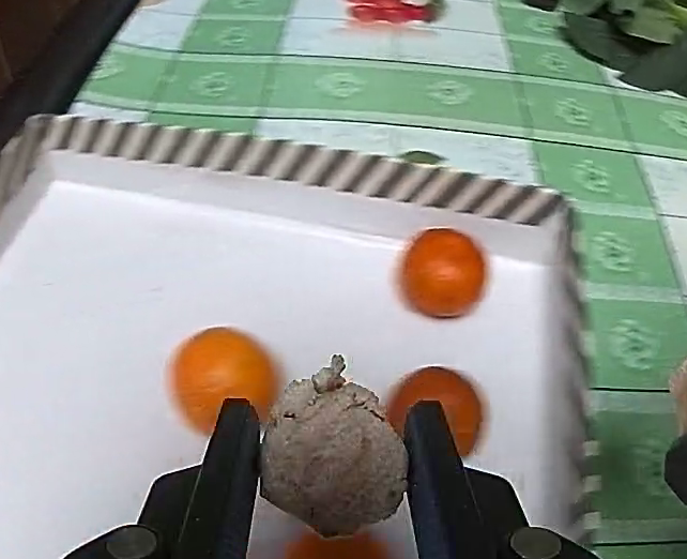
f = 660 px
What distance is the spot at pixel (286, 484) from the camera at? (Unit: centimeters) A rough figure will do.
11cm.
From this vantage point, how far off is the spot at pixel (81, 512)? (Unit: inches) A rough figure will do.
7in.
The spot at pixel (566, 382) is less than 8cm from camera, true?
No.
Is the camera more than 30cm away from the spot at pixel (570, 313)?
No.
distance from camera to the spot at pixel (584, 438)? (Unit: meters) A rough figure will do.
0.18m.
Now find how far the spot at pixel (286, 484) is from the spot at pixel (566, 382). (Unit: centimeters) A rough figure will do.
12cm.
